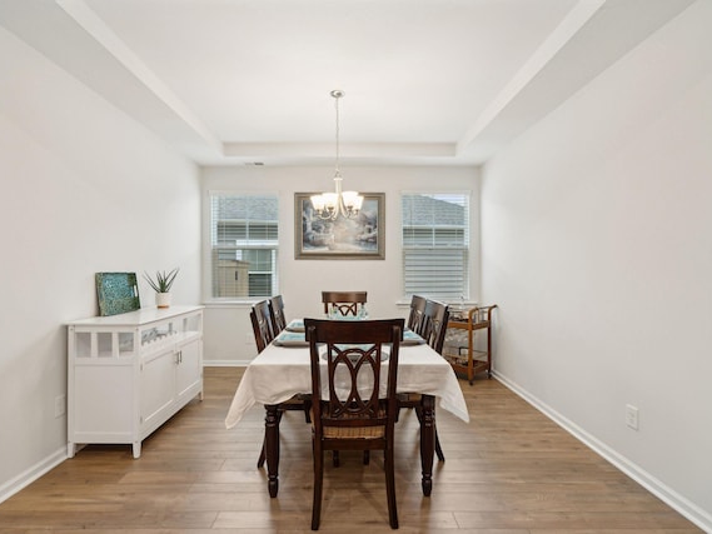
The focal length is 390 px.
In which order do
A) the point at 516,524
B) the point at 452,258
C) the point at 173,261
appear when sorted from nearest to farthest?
the point at 516,524
the point at 173,261
the point at 452,258

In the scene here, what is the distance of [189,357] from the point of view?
3406 mm

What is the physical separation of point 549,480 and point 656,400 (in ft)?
2.44

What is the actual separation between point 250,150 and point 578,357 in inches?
151

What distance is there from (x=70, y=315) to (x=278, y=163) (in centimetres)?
288

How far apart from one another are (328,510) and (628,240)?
2327 mm

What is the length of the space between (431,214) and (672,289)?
124 inches

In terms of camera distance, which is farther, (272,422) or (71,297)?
(71,297)

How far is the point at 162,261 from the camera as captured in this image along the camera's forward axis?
3.90m

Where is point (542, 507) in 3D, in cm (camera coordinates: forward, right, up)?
(208, 97, -125)

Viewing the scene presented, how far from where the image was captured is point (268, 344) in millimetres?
2753

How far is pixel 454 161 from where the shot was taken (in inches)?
190

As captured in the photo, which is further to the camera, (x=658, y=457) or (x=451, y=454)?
(x=451, y=454)

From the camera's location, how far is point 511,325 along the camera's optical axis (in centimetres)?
417

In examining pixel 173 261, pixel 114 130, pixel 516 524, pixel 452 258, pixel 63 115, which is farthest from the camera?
pixel 452 258

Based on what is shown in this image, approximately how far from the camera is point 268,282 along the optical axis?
501 centimetres

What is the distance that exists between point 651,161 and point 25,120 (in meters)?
3.62

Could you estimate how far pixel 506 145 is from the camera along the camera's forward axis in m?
4.21

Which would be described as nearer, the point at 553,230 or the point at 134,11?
the point at 134,11

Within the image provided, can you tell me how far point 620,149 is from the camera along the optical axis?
2506 millimetres

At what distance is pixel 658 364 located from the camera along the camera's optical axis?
222 centimetres

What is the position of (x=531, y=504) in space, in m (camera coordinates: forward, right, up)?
(2.10, 0.92, -1.25)

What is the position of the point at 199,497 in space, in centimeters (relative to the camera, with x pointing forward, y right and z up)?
(213, -86, -126)
